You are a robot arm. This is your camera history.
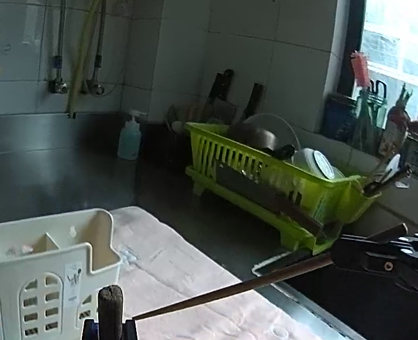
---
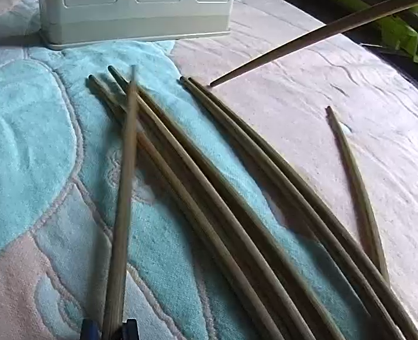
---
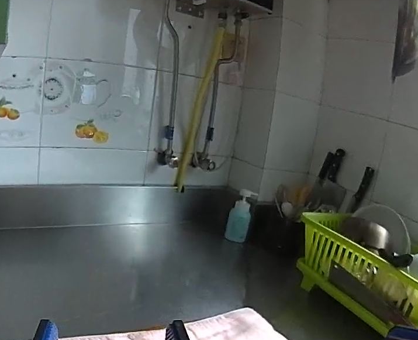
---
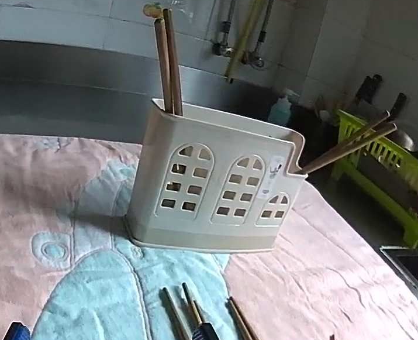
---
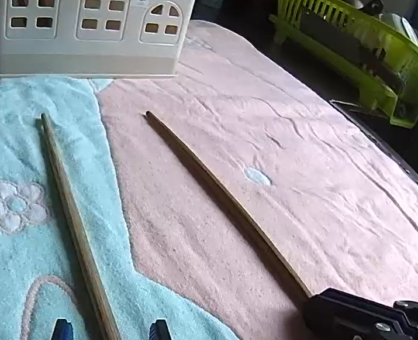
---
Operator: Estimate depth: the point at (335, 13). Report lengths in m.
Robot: Approximately 0.738 m.
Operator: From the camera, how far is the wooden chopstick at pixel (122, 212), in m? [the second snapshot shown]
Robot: 0.160 m or so.
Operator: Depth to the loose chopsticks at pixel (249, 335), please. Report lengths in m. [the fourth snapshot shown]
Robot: About 0.299 m.
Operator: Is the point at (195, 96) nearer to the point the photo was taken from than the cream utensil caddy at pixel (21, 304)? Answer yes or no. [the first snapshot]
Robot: No.
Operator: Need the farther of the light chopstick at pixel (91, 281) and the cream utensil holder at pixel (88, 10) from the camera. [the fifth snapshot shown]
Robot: It's the cream utensil holder.
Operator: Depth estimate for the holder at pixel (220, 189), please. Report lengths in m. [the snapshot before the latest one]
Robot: Depth: 0.373 m.
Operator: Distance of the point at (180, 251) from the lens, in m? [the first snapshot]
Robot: It's 0.628 m away.
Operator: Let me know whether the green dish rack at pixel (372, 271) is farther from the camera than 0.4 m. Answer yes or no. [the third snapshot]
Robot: Yes.
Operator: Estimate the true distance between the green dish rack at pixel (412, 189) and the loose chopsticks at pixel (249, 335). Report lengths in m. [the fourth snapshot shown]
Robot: Estimated: 0.663 m.
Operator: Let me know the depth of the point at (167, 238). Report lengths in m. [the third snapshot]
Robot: Roughly 1.048 m from the viewpoint.
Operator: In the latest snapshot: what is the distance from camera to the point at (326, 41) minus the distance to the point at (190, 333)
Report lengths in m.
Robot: The gap is 0.614 m.
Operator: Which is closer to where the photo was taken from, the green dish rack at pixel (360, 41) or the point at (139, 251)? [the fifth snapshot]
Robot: The closer one is the point at (139, 251).
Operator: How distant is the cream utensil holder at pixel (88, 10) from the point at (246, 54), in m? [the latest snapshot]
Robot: Roughly 0.341 m.
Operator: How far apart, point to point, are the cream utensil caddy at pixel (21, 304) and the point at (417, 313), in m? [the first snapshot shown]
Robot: Roughly 0.793 m in a straight line.
